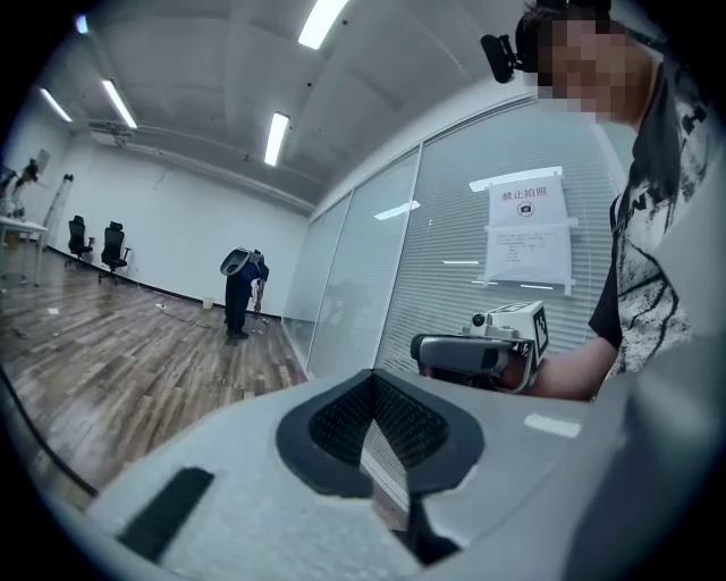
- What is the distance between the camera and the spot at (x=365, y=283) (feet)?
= 4.3
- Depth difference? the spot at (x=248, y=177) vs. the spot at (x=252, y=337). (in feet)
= 1.2
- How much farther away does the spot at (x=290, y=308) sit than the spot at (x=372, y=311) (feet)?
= 6.8
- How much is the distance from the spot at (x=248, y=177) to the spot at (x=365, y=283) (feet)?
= 11.6
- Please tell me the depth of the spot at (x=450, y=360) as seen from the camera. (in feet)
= 0.4
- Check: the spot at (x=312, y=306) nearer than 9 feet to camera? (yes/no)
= Yes
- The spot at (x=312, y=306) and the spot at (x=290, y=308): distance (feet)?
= 4.4
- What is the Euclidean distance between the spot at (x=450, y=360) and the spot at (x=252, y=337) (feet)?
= 9.8
